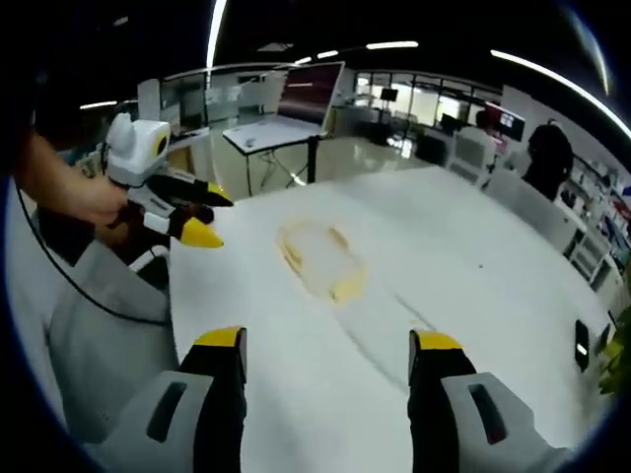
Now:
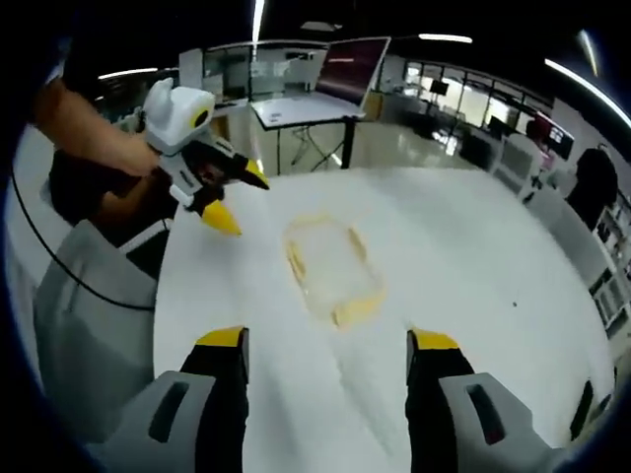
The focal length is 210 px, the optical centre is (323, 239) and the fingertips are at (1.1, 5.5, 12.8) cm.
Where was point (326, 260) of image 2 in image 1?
[316, 253]
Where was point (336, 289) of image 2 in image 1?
[329, 273]
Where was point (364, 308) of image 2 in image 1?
[355, 285]
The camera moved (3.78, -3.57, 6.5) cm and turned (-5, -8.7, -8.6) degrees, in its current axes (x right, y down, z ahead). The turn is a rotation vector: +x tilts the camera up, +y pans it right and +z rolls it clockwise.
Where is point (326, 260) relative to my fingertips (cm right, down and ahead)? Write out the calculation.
Match in image 1: (316, 253)
Lens distortion: small
Without the rotation = (316, 253) rotated by (5, 8.7, 8.6) degrees = (347, 236)
Parallax in y = 236 - 260 = -24 px
Pixels from centre = 236 - 239 = -3 px
Depth = (focal length * move down - pixels from centre * move ahead) / parallax = (210 * (-3.57) - (-3) * 6.5) / (-24) = (-749.7 - (-19.5)) / (-24) = -730.2 / (-24) = 30.4 cm
Right of the camera = (x - centre x) * depth / focal length = (326 - 323) * 30.4 / 210 = 0.4 cm
Down from the camera = (y - centre y) * depth / focal length = (260 - 239) * 30.4 / 210 = 3.0 cm
From the fingertips = (right, down, depth) - fingertips = (0.4, 3.0, 30.4) - (1.1, 5.5, 12.8) = (-0.7, -2.5, 17.6) cm
Between the fingers? no
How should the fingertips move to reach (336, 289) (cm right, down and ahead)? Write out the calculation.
Match in image 1: (329, 273)
Lens distortion: small
Without the rotation = (329, 273) rotated by (5, 8.7, 8.6) degrees = (357, 258)
Parallax in y = 258 - 289 = -31 px
Pixels from centre = 258 - 239 = 19 px
Depth = (focal length * move down - pixels from centre * move ahead) / parallax = (210 * (-3.57) - 19 * 6.5) / (-31) = (-749.7 - 123.5) / (-31) = -873.2 / (-31) = 28.2 cm
Right of the camera = (x - centre x) * depth / focal length = (336 - 323) * 28.2 / 210 = 1.7 cm
Down from the camera = (y - centre y) * depth / focal length = (289 - 239) * 28.2 / 210 = 6.7 cm
From the fingertips = (right, down, depth) - fingertips = (1.7, 6.7, 28.2) - (1.1, 5.5, 12.8) = (0.6, 1.2, 15.4) cm
Between the fingers? no
